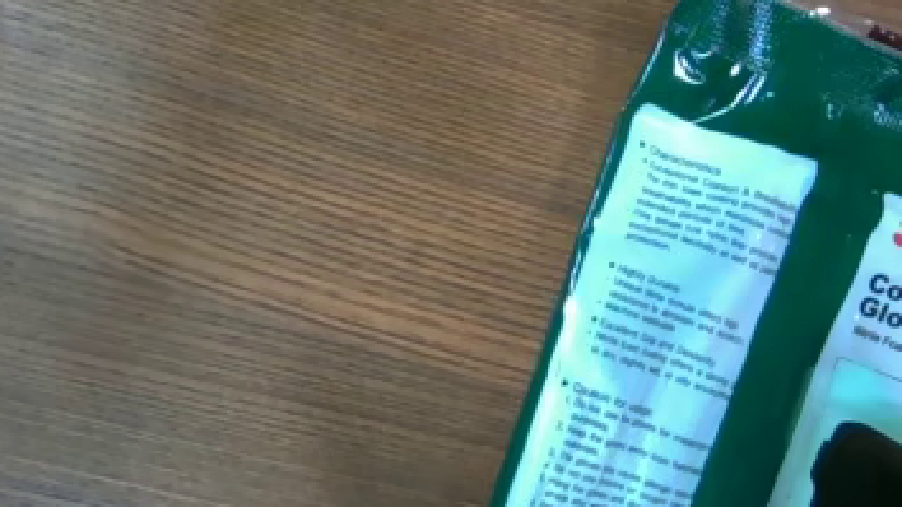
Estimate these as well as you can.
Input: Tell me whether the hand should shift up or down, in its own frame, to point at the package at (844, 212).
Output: down
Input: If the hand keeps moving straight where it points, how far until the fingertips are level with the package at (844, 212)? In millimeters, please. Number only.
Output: 126
